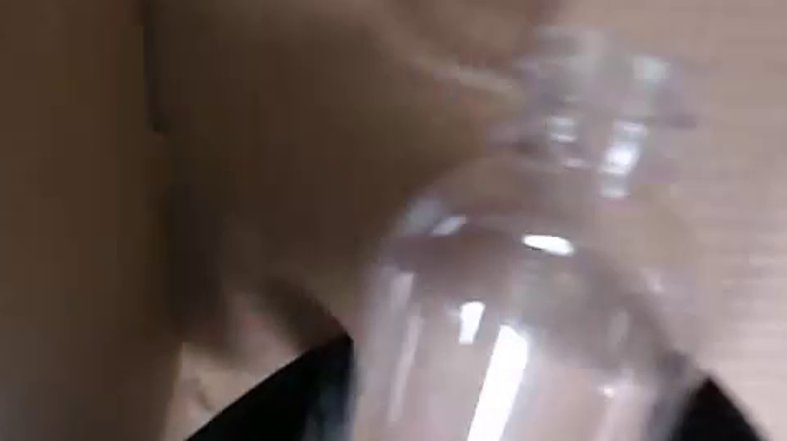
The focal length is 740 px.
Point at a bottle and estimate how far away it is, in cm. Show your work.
Location: (529, 343)
Endpoints: (363, 337), (680, 398)
Size in the image = √((680 - 363)² + (398 - 337)²) = 323 px
True size ≈ 5.4 cm
Distance = focal length × true size / size in the image = 740 × 5.4 / 323 = 12.4 cm
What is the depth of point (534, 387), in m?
0.125
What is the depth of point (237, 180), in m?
0.123
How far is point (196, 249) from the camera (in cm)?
12.9
